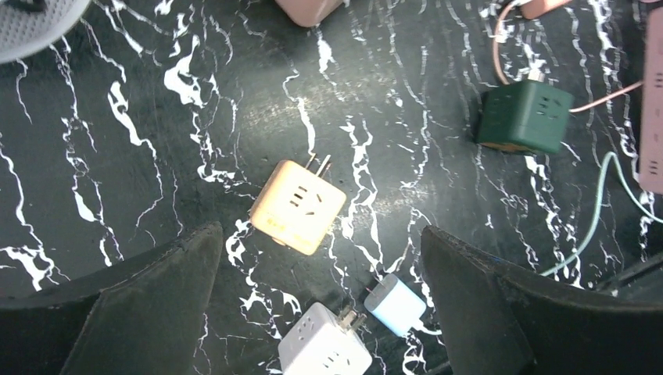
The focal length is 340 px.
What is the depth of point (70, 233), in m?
0.273
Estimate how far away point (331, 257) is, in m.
0.327
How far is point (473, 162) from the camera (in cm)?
35.3
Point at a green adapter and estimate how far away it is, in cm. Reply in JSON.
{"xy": [528, 105], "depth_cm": 29.6}
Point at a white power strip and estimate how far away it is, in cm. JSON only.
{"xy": [320, 347], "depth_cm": 27.3}
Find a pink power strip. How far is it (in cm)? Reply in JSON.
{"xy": [650, 156], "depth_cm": 39.1}
